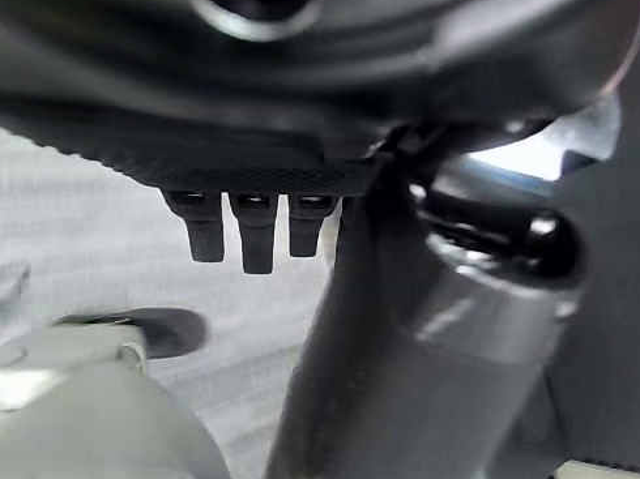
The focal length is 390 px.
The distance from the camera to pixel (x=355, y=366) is 0.064 m.
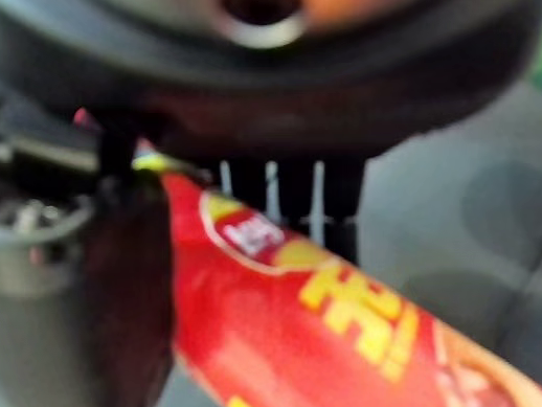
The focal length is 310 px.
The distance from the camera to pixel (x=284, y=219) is 0.137 m.
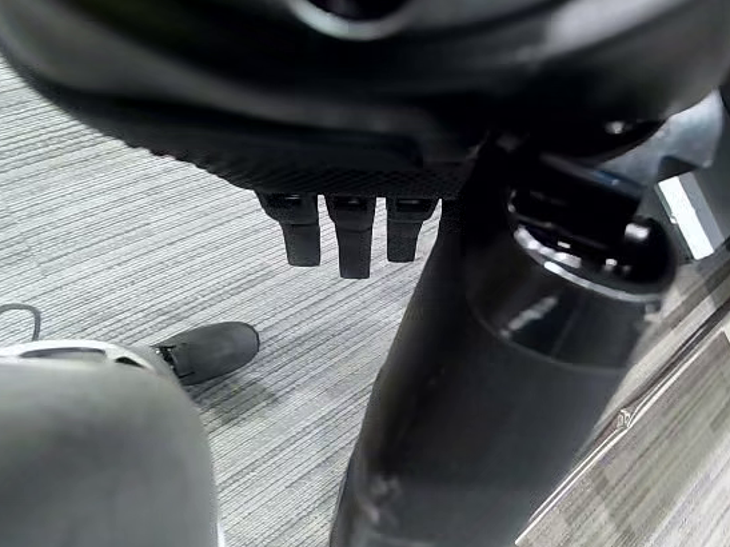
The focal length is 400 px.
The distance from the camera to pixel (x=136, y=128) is 0.071 m.
